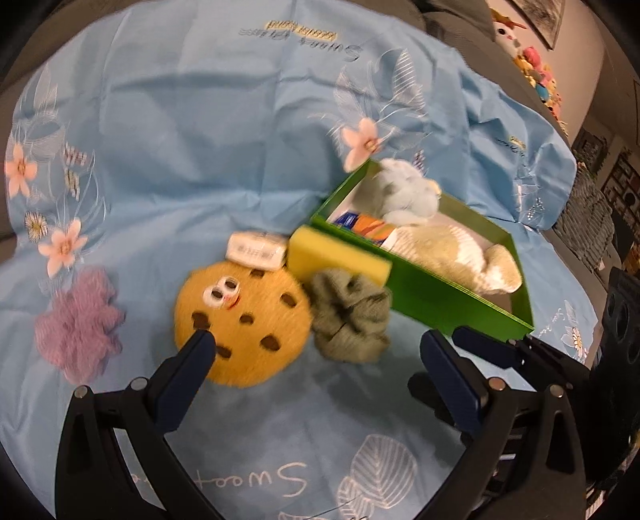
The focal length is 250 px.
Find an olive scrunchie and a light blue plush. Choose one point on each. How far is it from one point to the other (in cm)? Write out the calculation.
Olive scrunchie: pixel (350, 316), depth ≈ 19.0 cm
Light blue plush: pixel (404, 192), depth ≈ 29.8 cm
Gap across the image ≈ 15.8 cm
Depth gap = 29.8 - 19.0 = 10.8 cm
Distance = sqrt(gap across the image^2 + depth gap^2) = sqrt(15.8^2 + 10.8^2) = 19.1 cm
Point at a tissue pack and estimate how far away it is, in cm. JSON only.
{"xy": [366, 226], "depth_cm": 28.3}
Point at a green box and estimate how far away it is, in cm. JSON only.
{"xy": [436, 298], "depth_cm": 21.8}
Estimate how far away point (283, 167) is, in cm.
32.8
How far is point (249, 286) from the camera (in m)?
0.220
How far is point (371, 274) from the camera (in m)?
0.200
